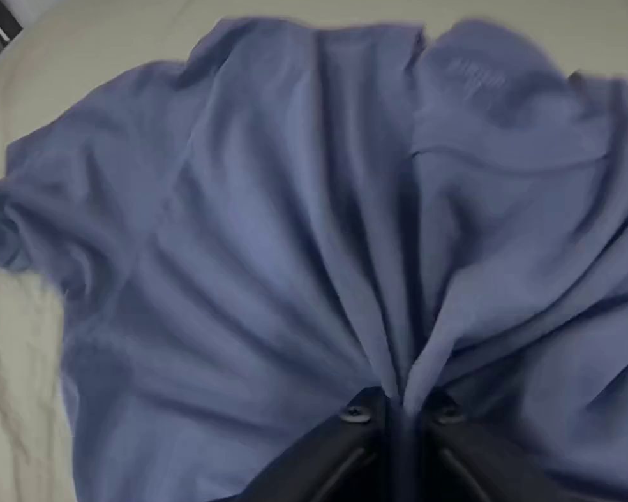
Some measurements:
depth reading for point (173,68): 21.8 cm.
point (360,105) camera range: 16.4 cm.
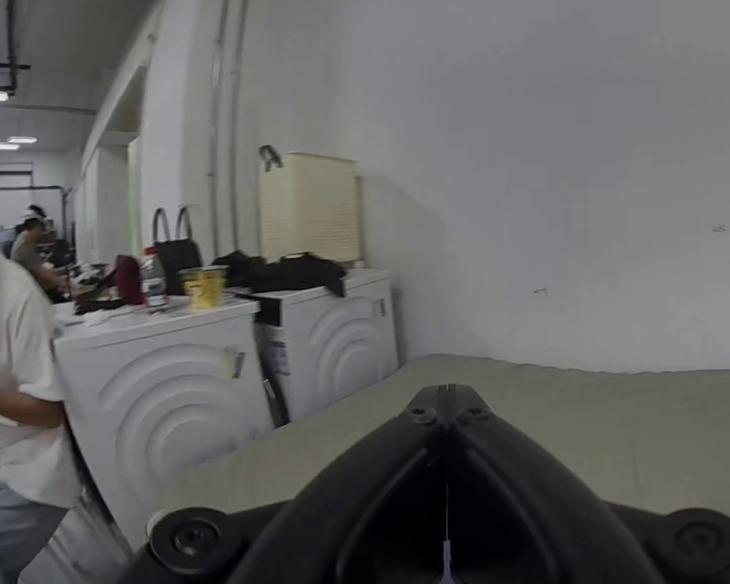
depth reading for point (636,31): 76.0 cm.
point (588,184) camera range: 102.5 cm.
